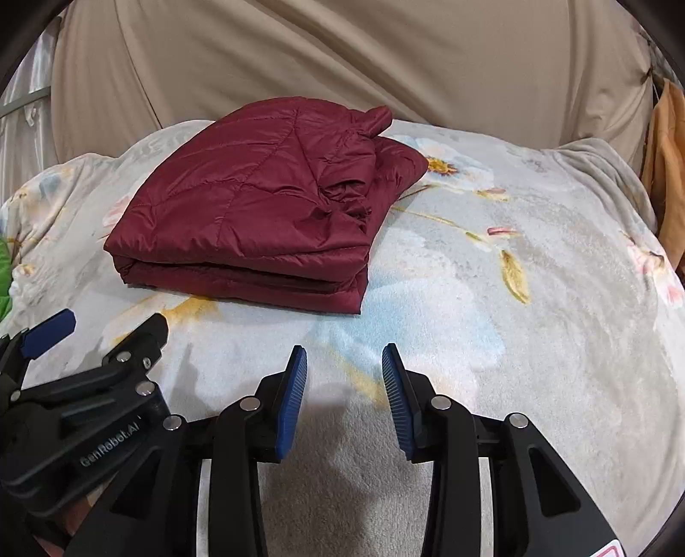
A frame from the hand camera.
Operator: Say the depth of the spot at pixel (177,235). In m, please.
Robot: The depth is 0.160 m.
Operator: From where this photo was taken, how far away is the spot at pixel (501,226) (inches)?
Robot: About 10.2 in.
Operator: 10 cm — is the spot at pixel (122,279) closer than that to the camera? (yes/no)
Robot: No.
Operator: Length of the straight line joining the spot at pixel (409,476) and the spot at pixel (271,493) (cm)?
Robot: I get 7.4 cm.
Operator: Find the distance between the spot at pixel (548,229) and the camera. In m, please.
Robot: Roughly 0.251 m from the viewpoint.
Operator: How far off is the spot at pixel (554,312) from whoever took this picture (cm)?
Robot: About 17.9 cm.
